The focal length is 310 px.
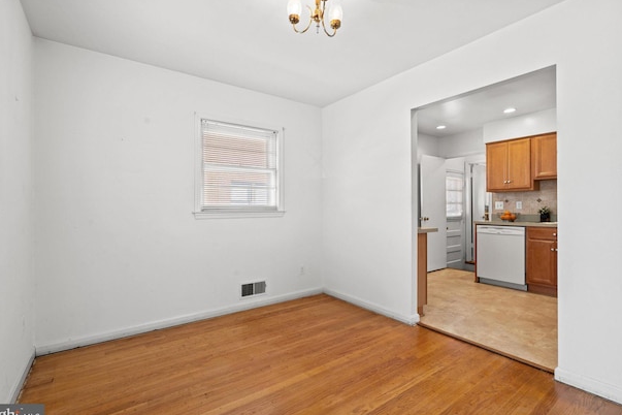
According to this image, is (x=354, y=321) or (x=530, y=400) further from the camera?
(x=354, y=321)

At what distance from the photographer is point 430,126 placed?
5.81 metres

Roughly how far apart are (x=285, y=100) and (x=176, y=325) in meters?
3.14

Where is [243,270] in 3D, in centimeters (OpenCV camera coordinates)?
(-85, 80, 389)

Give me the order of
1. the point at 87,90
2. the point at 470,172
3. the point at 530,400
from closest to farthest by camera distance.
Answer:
the point at 530,400
the point at 87,90
the point at 470,172

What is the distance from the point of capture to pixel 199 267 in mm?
3546

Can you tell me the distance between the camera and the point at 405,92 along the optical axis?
3.48 meters

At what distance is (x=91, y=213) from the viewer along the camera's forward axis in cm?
292

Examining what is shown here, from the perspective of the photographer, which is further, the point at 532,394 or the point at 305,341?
the point at 305,341

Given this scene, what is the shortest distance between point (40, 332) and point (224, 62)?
120 inches

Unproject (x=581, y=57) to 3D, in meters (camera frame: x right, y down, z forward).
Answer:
(1.90, -1.06, 2.23)

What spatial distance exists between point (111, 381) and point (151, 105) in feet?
8.44

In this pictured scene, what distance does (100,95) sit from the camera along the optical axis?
297 cm

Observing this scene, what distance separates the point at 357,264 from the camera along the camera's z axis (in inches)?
163

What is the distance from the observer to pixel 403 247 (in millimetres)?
3516

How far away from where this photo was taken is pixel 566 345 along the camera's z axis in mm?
2309

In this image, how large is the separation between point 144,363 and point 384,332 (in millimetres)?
2240

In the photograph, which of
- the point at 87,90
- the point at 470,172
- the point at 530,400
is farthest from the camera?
the point at 470,172

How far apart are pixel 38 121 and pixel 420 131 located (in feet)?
19.1

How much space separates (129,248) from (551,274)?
5472 millimetres

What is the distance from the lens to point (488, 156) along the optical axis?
557 centimetres

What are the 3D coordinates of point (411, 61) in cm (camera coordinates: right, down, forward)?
(103, -151, 324)

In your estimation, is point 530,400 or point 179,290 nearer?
point 530,400
